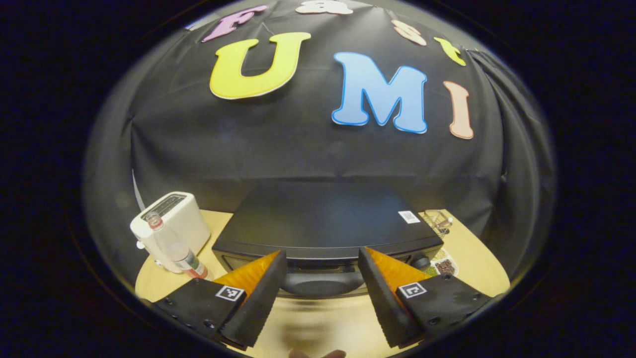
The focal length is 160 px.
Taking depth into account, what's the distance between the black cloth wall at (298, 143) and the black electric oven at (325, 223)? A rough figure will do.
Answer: I'd say 32 cm.
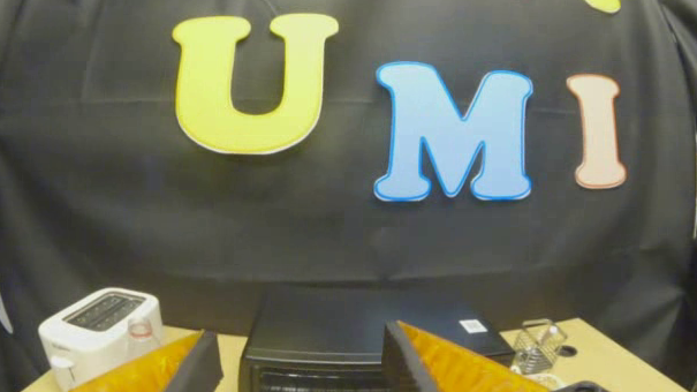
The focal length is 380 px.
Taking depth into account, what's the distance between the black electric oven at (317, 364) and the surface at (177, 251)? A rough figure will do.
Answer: I'd say 48 cm.
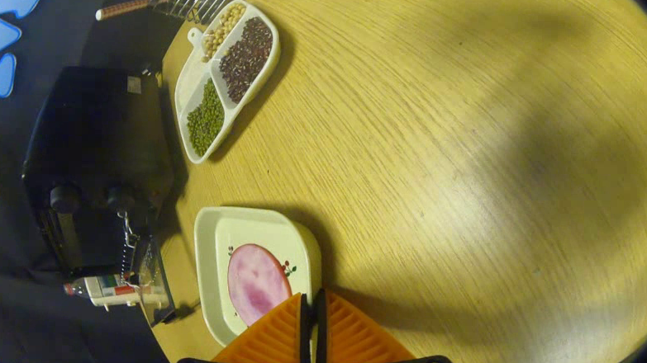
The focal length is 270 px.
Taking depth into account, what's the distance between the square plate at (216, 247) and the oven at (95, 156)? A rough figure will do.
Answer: I'd say 17 cm.
